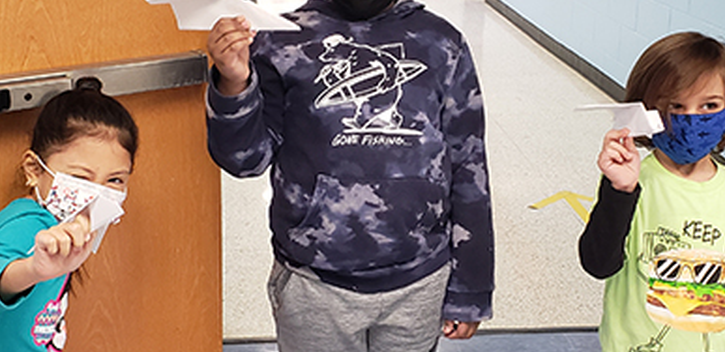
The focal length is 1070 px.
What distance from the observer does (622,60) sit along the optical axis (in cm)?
538

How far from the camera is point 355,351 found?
5.89 ft

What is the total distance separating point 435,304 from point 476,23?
240 inches

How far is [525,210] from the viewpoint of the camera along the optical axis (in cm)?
405

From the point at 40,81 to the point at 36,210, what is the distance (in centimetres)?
22

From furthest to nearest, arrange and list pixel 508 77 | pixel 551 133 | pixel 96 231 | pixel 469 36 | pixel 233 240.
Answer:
1. pixel 469 36
2. pixel 508 77
3. pixel 551 133
4. pixel 233 240
5. pixel 96 231

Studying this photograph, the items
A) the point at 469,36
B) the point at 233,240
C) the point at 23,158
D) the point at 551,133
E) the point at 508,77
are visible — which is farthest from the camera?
the point at 469,36

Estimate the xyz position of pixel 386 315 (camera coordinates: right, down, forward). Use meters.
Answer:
(0.04, 0.23, 1.77)

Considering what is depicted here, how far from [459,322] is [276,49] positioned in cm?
56

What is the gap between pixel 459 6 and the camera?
27.7 ft

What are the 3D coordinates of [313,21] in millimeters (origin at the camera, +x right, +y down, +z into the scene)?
(-80, -254, 1743)

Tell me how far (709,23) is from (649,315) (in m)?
3.05

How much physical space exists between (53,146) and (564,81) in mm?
4807

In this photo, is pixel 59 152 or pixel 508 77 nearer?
pixel 59 152

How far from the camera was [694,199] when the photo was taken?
1665mm

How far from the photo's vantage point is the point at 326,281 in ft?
5.79

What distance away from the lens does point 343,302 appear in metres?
1.75

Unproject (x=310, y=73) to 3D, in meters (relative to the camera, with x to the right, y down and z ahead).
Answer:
(-0.08, -0.16, 1.69)

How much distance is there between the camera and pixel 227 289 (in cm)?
335

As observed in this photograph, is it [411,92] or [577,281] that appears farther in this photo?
[577,281]

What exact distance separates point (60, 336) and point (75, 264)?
311mm

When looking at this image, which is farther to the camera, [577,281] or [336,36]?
[577,281]

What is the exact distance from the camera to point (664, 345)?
5.55 feet
